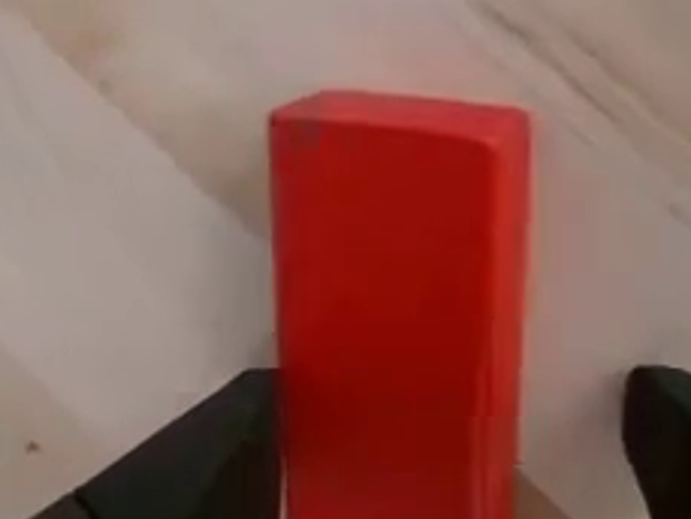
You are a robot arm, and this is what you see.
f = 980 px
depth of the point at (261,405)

9.6 cm

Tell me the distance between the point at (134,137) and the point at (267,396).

3.1 cm

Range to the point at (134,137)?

10.5 cm

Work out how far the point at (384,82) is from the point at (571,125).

1.8 cm

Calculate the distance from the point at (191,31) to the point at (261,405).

3.8 cm

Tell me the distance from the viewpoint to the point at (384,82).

9.3 cm

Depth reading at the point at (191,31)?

9.9 cm

